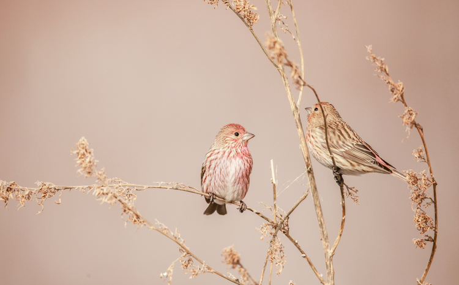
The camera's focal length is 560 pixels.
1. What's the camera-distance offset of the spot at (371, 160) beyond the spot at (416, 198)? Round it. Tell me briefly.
19 cm farther.
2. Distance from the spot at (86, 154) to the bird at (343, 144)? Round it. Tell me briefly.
34 cm or so.
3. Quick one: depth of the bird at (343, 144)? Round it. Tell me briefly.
65 cm, roughly.
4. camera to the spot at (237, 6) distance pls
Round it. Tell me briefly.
Around 45 cm.
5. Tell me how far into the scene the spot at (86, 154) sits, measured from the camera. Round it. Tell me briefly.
About 40 cm.
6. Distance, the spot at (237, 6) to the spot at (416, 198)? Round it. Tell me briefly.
approx 20 cm
